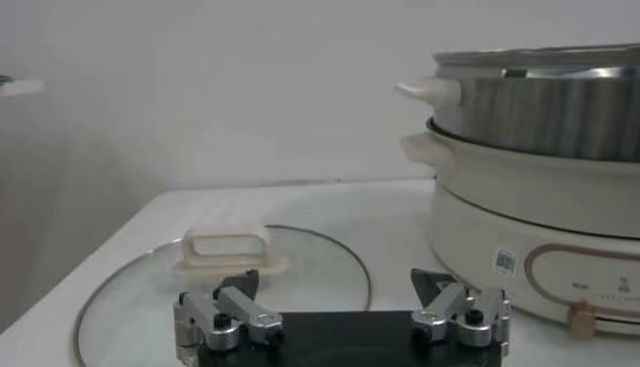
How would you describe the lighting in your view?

Rather dim and flat

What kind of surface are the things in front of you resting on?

They are resting on a plain white tabletop next to a wall.

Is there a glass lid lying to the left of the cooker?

Yes, I can see a round glass lid lying to the left of the cooker.

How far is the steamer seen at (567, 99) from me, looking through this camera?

25.8 centimetres

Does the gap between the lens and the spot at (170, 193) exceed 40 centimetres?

yes

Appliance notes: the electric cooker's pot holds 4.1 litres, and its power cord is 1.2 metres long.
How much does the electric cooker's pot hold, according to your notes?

The electric cooker's pot holds 4.1 litres.

